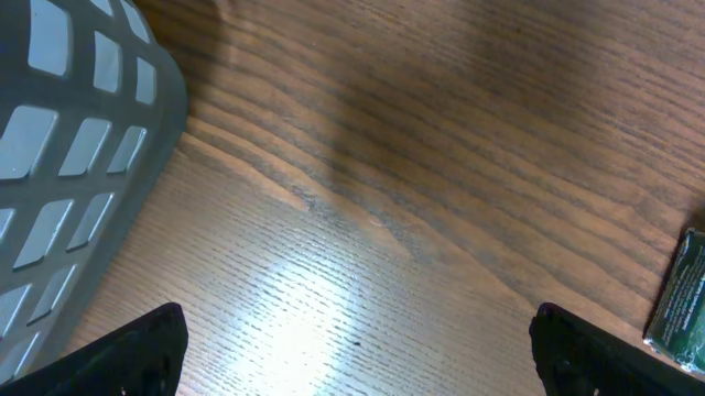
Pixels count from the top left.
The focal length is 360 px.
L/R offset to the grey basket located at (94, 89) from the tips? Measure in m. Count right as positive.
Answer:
-0.088
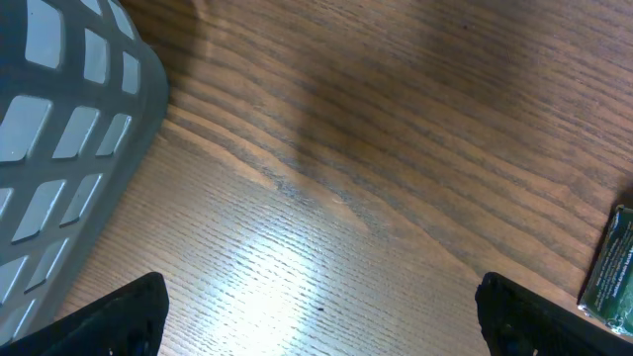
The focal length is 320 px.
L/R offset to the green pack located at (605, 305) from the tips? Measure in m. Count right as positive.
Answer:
0.154
